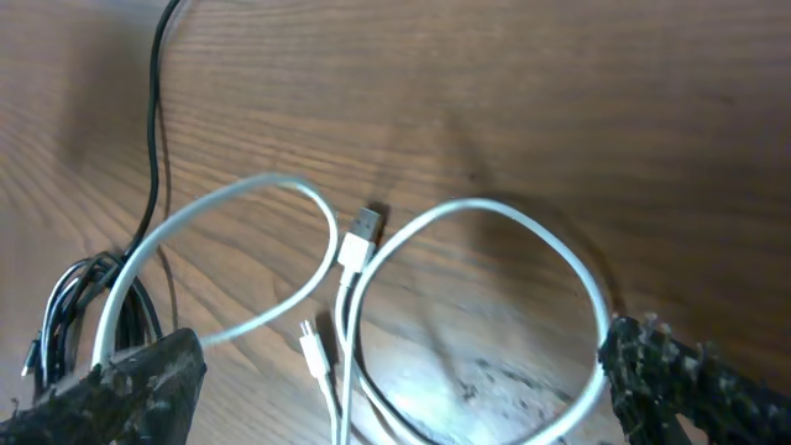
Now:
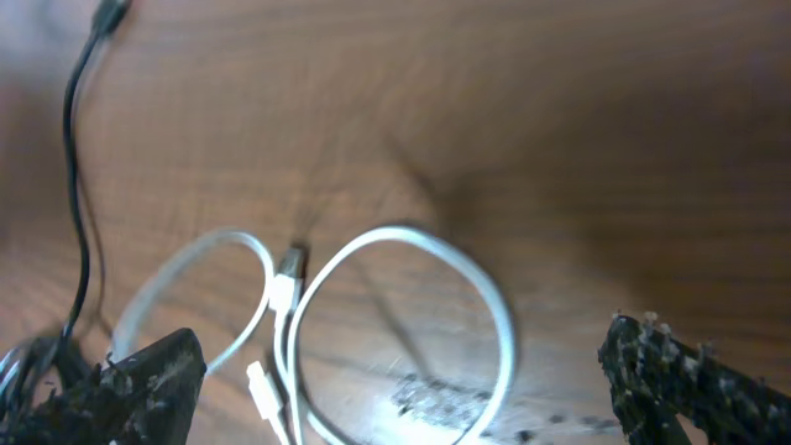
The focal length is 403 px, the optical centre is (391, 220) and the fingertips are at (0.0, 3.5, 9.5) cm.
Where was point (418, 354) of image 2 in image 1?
[493, 338]
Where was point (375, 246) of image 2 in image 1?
[456, 217]
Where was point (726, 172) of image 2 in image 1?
out of view
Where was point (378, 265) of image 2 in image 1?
[461, 237]
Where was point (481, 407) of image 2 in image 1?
[558, 408]
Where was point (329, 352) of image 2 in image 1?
[393, 321]
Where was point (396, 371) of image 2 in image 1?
[465, 353]
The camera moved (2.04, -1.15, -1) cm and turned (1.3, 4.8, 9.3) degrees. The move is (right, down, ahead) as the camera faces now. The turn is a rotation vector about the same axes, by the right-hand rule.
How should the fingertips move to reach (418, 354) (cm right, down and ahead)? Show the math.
Match in image 1: (493, 338)
Lens distortion: small
With the camera's turn undone = (493, 338) rotated by (-1.3, -4.8, -9.3) degrees = (477, 330)
Disparity in x = 477 - 418 = 59 px
Pixels from centre = 477 - 391 = 86 px
Depth = (focal length * move right - pixels from centre * move ahead) / disparity = (403 * 2.04 - 86 * (-1)) / 59 = (822.12 - (-86)) / 59 = 908.12 / 59 = 15.4 cm
Right of the camera = (x - centre x) * depth / focal length = (418 - 391) * 15.4 / 403 = 1.0 cm
Down from the camera = (y - centre y) * depth / focal length = (354 - 220) * 15.4 / 403 = 5.1 cm
From the fingertips = (right, down, depth) - fingertips = (1.0, 5.1, 15.4) - (0.0, 3.5, 9.5) = (1.0, 1.6, 5.9) cm
Between the fingers? no
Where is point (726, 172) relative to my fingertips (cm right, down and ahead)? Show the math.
Match in image 1: out of view, so can't triangulate
Estimated depth ≈ 11.4 cm
Right of the camera = (x - centre x) * depth / focal length = (726 - 391) * 11.4 / 403 = 9.5 cm
Down from the camera = (y - centre y) * depth / focal length = (172 - 220) * 11.4 / 403 = -1.4 cm
From the fingertips = (right, down, depth) - fingertips = (9.5, -1.4, 11.4) - (0.0, 3.5, 9.5) = (9.5, -4.9, 1.9) cm
Between the fingers? no
